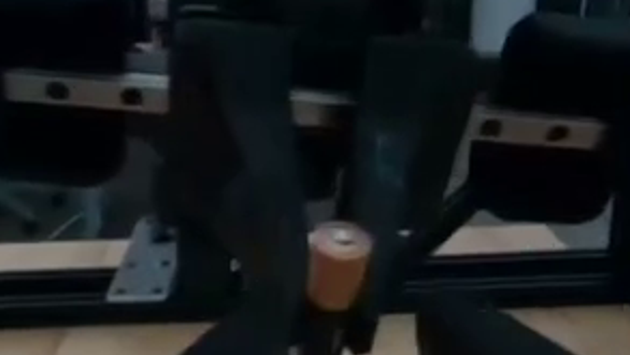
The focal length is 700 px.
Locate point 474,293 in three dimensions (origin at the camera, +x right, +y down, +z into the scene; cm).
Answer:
(13.3, 9.8, 59.2)

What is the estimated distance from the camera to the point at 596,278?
23.88 inches

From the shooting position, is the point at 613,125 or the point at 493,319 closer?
the point at 493,319

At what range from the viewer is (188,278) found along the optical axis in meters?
0.587

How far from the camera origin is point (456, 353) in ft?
0.276

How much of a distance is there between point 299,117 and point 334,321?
73mm

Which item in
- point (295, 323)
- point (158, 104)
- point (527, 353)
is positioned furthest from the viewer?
point (158, 104)

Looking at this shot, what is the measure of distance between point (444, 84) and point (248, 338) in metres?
0.109

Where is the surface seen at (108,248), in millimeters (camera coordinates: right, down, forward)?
(-214, 74, 711)

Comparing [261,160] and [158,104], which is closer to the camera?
[261,160]

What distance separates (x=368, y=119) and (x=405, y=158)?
0.045 ft

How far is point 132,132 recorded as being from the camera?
20.6cm

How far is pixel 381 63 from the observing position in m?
0.172

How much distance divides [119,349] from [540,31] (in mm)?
438

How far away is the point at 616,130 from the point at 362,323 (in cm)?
11.1

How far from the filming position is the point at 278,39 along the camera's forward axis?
0.174m

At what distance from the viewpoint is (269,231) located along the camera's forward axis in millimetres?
139

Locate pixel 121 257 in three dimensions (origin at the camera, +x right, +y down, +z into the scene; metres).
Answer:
(-0.194, 0.080, 0.687)

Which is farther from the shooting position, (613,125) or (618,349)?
(618,349)

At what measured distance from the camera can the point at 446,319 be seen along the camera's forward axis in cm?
9.0

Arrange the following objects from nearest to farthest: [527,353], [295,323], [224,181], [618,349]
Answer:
[527,353] < [295,323] < [224,181] < [618,349]

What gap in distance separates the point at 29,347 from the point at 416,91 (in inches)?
18.32

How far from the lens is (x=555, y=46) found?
0.191m
